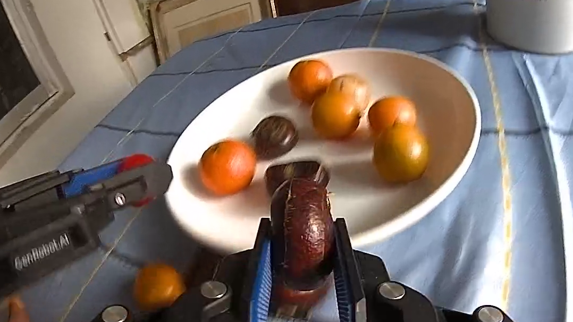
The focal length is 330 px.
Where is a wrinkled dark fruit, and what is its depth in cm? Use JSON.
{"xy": [276, 135], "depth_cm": 26.6}
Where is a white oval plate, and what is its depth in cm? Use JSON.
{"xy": [376, 209], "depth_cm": 20.4}
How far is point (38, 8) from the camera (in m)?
0.906
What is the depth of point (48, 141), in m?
1.007
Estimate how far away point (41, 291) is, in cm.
23.1
